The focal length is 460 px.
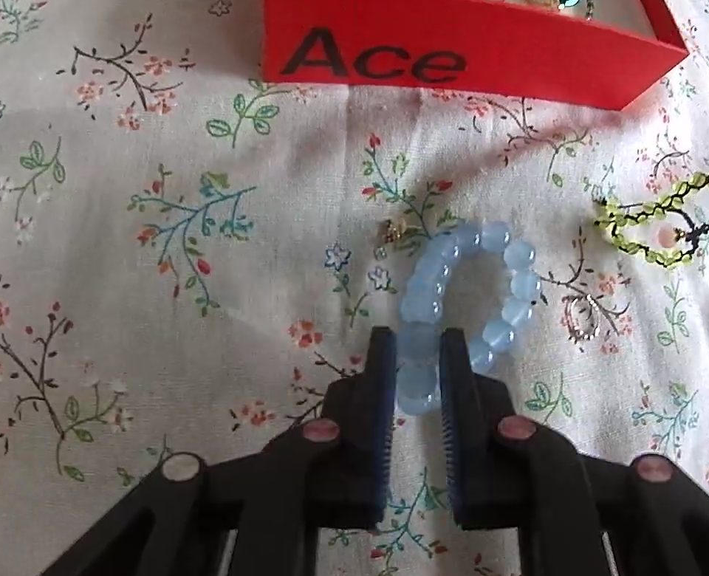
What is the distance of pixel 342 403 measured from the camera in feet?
0.307

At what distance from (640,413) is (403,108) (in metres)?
0.160

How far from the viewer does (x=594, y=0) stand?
0.510 feet

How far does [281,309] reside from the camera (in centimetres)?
15.2

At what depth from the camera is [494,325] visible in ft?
0.486

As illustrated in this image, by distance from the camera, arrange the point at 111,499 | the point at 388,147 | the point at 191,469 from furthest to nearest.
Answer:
1. the point at 388,147
2. the point at 111,499
3. the point at 191,469

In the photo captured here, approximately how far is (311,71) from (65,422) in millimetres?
155

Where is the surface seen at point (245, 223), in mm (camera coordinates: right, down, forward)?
(-38, -21, 152)

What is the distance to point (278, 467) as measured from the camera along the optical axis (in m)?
0.075

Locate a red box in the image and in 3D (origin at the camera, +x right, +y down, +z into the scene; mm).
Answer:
(472,58), at (44, -87, 154)

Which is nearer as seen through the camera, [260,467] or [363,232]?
[260,467]

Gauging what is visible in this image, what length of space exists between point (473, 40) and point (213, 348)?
5.51 inches

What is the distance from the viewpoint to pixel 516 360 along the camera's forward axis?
15.5 cm

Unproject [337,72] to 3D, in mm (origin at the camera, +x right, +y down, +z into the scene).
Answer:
(-8, -82, 162)

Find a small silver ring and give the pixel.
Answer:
(582, 318)

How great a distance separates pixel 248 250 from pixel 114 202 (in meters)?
0.053

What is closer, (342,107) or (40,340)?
(40,340)

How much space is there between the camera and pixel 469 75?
0.542ft

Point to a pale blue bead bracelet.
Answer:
(472, 280)

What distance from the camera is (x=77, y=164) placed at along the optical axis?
0.141 metres
